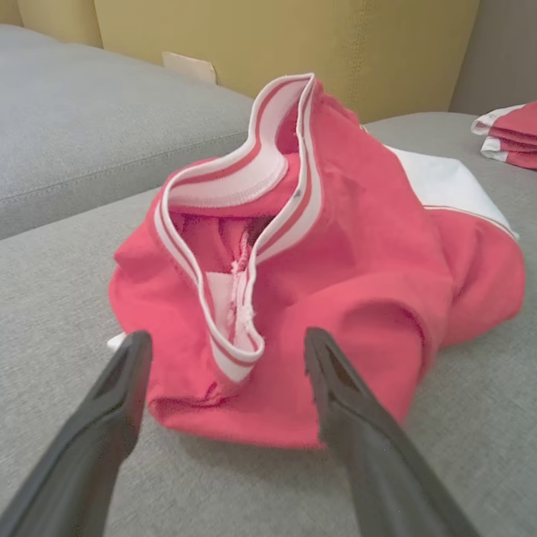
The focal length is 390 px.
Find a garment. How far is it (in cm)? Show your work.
Location: (288, 243)
Endpoints: (190, 165), (411, 400)
Apparent size = √((411 − 190)² + (400 − 165)²) = 323 px
Real size ≈ 12.1 cm
Distance from the camera = focal length × real size / apparent size = 390 × 12.1 / 323 = 14.6 cm
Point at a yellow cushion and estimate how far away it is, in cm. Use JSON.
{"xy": [381, 47], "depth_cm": 57.4}
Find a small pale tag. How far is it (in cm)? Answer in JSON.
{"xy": [195, 67], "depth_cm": 89.0}
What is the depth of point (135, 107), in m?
0.611
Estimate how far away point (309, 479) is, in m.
0.150
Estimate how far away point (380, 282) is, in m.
0.140
